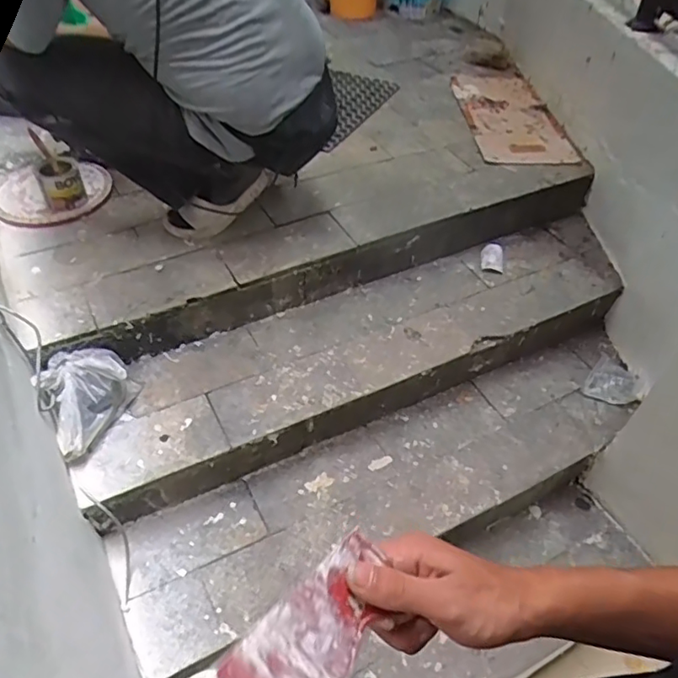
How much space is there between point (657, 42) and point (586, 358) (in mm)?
766

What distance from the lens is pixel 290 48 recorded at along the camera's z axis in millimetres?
1048

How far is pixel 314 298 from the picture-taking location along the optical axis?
1.379 meters

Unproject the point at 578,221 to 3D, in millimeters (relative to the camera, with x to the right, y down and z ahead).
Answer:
(680, -331, 1618)

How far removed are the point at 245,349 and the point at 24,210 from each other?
64.8cm

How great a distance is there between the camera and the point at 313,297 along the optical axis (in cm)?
137.7

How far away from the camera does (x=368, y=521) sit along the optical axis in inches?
45.09

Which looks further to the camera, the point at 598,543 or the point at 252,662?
the point at 598,543

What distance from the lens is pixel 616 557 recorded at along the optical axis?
126.7 centimetres

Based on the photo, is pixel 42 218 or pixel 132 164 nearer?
pixel 132 164

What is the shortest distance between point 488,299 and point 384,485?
53.2 cm

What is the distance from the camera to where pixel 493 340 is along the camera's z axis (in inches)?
52.36

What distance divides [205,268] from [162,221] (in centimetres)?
18.9

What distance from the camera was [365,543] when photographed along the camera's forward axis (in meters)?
0.334

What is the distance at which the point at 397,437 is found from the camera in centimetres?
128.7

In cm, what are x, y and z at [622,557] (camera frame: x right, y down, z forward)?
(64.7, 49.9, 126.2)

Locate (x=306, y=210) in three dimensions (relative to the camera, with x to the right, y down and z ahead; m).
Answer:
(-0.077, -0.311, 1.388)

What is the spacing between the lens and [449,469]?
4.077 ft

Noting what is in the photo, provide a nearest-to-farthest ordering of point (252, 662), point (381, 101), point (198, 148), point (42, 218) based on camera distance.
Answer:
point (252, 662) → point (198, 148) → point (42, 218) → point (381, 101)

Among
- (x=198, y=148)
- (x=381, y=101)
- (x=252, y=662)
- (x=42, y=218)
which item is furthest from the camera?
(x=381, y=101)

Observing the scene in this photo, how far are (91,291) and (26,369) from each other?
24.5cm

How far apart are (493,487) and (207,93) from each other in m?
0.957
